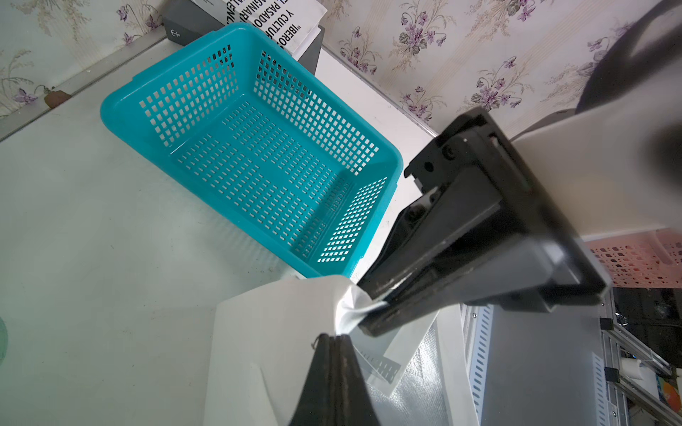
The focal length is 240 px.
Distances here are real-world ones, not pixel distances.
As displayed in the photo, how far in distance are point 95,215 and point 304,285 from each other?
363 millimetres

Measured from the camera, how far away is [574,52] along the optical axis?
485mm

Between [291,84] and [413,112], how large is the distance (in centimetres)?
44.3

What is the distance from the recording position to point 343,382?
0.069 metres

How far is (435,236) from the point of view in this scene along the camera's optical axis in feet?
0.350

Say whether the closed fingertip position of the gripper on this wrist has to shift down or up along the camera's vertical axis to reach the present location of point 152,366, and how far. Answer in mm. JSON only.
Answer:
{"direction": "down", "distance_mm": 130}

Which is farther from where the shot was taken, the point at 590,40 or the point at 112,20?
the point at 590,40

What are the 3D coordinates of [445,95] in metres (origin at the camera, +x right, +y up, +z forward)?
(0.296, 0.292, 0.651)

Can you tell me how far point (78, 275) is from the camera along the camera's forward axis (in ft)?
0.969

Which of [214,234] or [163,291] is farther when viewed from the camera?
[214,234]

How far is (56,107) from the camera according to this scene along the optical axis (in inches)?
14.00

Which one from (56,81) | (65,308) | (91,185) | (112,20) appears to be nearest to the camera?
(65,308)

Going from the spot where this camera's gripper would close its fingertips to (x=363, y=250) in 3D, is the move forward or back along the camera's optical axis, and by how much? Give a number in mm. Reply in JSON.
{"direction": "forward", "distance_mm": 241}

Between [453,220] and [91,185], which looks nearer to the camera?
[453,220]

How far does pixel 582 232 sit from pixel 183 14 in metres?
0.603

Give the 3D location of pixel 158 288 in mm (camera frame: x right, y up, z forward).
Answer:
(-239, -99, 321)

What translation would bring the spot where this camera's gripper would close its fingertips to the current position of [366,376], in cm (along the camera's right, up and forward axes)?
(4.0, -15.6, 22.2)

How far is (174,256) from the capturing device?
33.9 centimetres

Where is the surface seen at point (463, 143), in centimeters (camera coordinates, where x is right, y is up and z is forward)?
(6.1, 3.0, 11.5)

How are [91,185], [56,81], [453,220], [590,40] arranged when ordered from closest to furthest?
[453,220], [91,185], [56,81], [590,40]

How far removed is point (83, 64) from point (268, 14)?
0.312m

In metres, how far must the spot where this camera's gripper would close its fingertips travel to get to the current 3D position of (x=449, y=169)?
0.100

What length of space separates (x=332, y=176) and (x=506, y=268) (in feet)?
1.286

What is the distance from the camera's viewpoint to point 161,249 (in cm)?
33.6

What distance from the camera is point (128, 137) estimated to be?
0.877 ft

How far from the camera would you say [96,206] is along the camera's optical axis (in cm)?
32.4

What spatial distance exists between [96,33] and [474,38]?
2.355 feet
